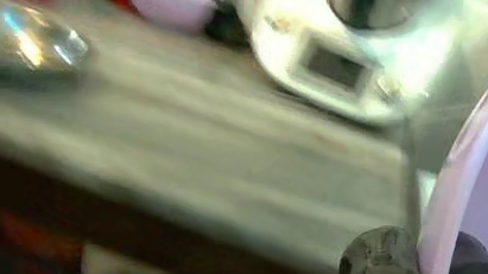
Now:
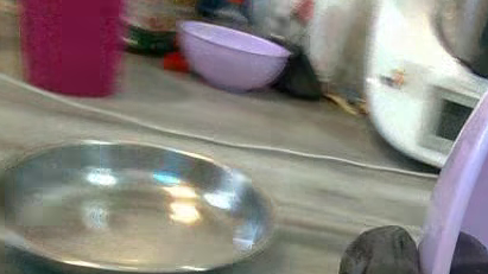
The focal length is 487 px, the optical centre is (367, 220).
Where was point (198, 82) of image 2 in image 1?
[136, 16]
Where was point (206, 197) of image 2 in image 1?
[53, 45]
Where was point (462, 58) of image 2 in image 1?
[338, 12]
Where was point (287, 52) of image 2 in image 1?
[213, 3]
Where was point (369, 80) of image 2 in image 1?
[259, 21]
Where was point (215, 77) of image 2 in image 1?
[147, 13]
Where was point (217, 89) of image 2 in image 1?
[148, 23]
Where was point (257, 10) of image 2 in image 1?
out of view
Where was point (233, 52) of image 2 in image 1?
out of view
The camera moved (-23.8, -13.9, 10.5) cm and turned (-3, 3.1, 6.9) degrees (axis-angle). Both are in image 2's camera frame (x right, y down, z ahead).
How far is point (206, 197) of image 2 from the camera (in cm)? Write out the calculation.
In image 1: (53, 45)
Lens distortion: small
Corrected for the turn = (53, 45) rotated by (3, -3.1, -6.9) degrees = (-14, 51)
Disparity in x = -14 - 206 = -220 px
Pixels from centre = -14 - 367 = -381 px
Depth = (focal length * move right - pixels from centre * move ahead) / disparity = (487 * (-23.8) - (-381) * 10.5) / (-220) = (-11590.6 - (-4000.5)) / (-220) = -7590.1 / (-220) = 34.5 cm
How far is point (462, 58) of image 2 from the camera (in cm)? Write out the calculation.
In image 1: (338, 12)
Lens distortion: small
Corrected for the turn = (338, 12) rotated by (3, -3.1, -6.9) degrees = (283, -13)
Disparity in x = 283 - 462 = -179 px
Pixels from centre = 283 - 367 = -84 px
Depth = (focal length * move right - pixels from centre * move ahead) / disparity = (487 * (-23.8) - (-84) * 10.5) / (-179) = (-11590.6 - (-882)) / (-179) = -10708.6 / (-179) = 59.8 cm
